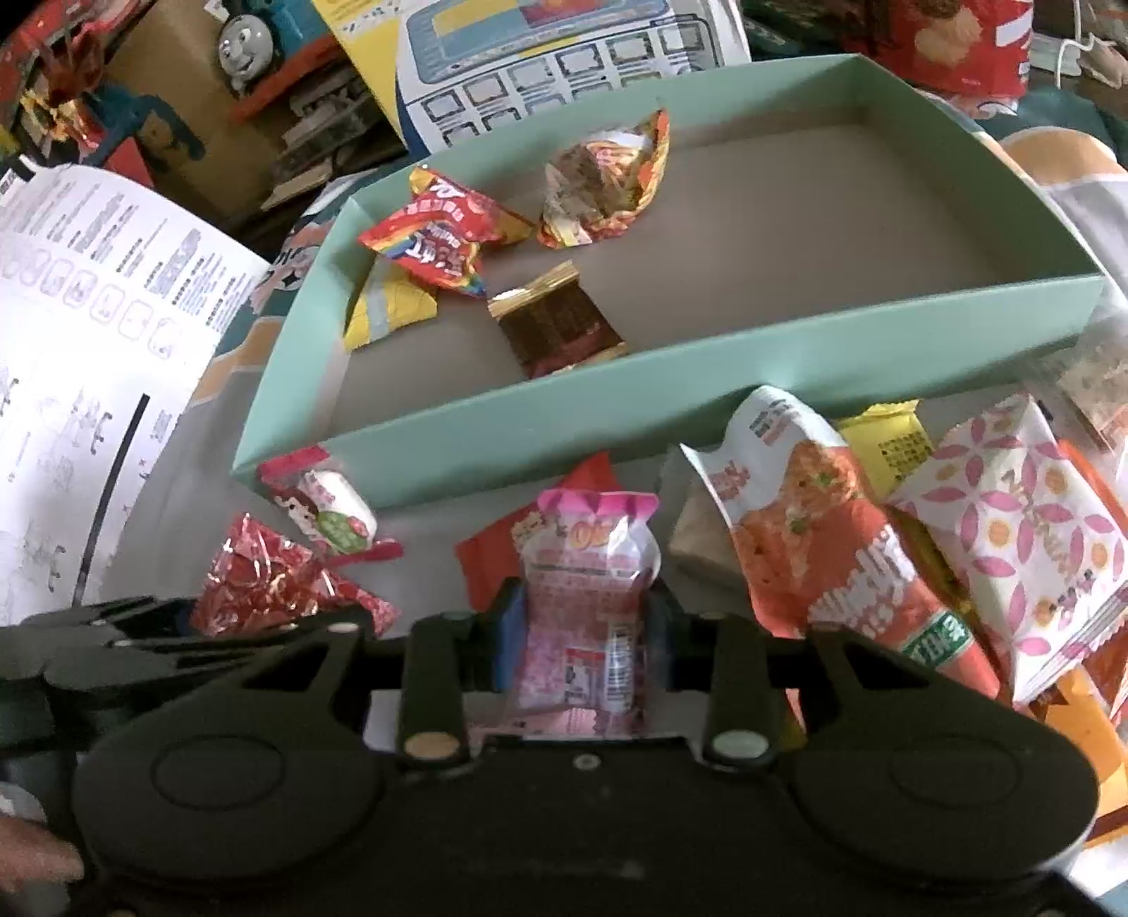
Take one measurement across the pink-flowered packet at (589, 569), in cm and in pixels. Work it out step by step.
Actual size ~ 5.8 cm
Edges: (582, 707), (594, 491)
Size in the image = sqrt((594 - 582)**2 + (707 - 491)**2) = 216 px
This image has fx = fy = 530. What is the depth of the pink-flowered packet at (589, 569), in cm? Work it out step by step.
Distance from the camera = focal length * actual size / size in the image = 530 * 5.8 / 216 = 14.2 cm
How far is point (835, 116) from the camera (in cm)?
27.5
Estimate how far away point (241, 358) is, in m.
0.361
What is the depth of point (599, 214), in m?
0.261
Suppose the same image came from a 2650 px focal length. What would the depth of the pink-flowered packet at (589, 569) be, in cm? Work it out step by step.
Distance from the camera = focal length * actual size / size in the image = 2650 * 5.8 / 216 = 71.2 cm
